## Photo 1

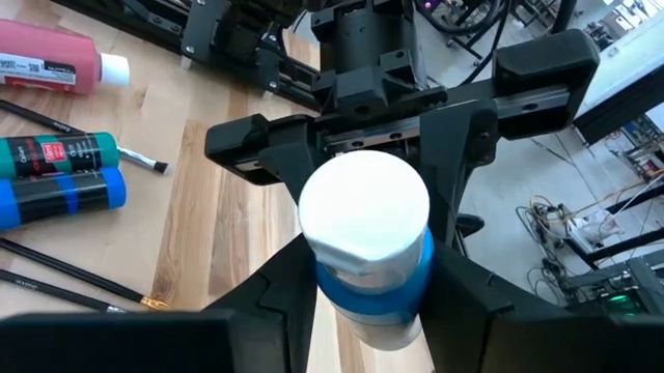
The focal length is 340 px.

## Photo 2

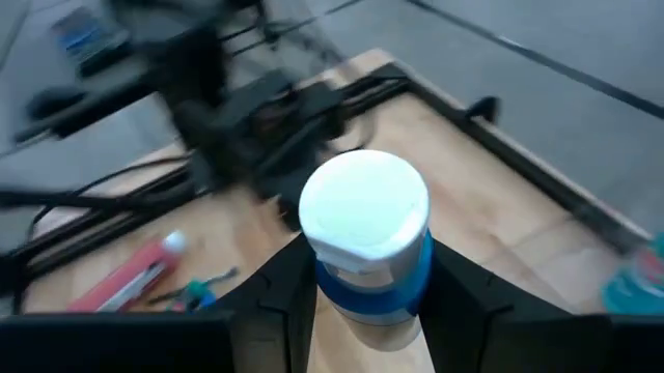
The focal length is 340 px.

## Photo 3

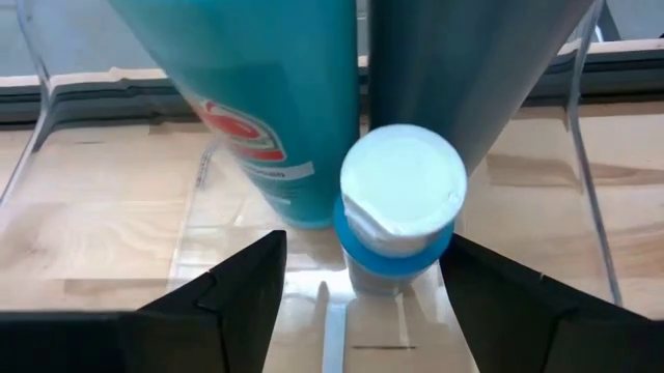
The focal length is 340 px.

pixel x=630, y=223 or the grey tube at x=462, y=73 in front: grey tube at x=462, y=73
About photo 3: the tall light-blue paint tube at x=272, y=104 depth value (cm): 7.1
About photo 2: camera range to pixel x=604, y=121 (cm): 161.3
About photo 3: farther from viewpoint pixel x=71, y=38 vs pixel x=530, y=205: pixel x=71, y=38
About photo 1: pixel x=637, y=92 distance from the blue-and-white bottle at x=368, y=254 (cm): 579.7
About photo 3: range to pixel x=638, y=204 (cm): 16.7
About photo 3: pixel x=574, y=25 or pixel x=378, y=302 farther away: pixel x=378, y=302
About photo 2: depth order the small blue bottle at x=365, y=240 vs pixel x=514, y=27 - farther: pixel x=514, y=27
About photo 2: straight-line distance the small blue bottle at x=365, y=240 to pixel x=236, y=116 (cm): 15.6
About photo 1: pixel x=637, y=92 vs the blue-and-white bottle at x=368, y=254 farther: pixel x=637, y=92
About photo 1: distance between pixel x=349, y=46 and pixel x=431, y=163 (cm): 7.6
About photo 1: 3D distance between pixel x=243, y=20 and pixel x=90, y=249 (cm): 29.0
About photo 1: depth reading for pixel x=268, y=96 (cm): 46.4
